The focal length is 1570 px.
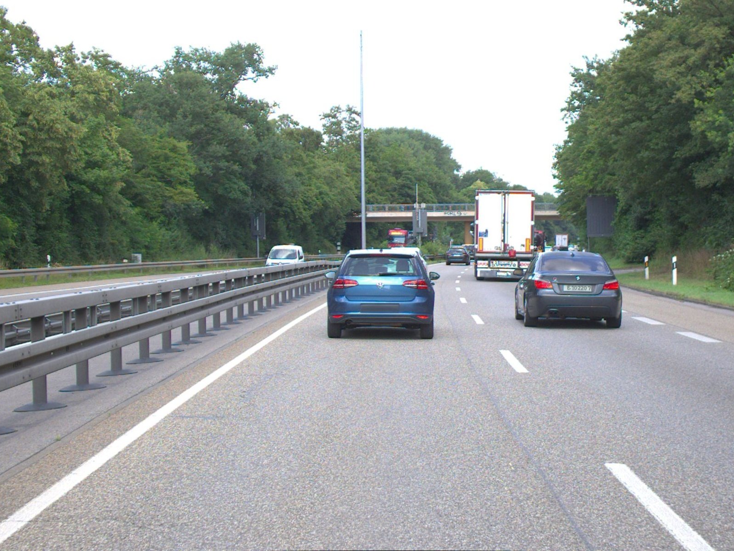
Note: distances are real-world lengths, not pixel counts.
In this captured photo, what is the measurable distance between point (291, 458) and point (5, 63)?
63.4 m

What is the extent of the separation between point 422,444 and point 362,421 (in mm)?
1620

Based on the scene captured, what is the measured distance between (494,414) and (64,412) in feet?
13.1

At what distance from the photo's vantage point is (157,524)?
8.61 meters

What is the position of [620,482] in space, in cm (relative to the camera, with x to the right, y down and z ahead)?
(167, 135, 1029)

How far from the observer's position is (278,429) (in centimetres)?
1302

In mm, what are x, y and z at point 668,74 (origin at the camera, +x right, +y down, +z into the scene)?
(12112, -8019, 63066)

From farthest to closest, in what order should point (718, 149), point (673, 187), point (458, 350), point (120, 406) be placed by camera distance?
point (673, 187), point (718, 149), point (458, 350), point (120, 406)

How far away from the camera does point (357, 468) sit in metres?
10.8

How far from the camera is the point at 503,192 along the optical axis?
222 ft

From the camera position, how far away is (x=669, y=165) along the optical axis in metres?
63.0

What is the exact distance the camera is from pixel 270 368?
19.3 metres

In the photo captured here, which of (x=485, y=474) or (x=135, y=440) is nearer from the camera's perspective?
(x=485, y=474)

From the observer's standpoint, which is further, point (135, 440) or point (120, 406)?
point (120, 406)

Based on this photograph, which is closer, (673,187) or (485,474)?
(485,474)

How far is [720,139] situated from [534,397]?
4474 centimetres

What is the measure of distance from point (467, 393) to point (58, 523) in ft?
26.9

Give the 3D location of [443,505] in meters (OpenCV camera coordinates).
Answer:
(0.45, 1.35, 9.31)

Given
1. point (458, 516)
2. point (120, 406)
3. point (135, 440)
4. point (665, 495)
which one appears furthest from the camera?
point (120, 406)

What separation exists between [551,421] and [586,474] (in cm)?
319

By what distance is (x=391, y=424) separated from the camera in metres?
13.5

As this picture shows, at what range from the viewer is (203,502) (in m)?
9.42

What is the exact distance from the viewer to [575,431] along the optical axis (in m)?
13.0
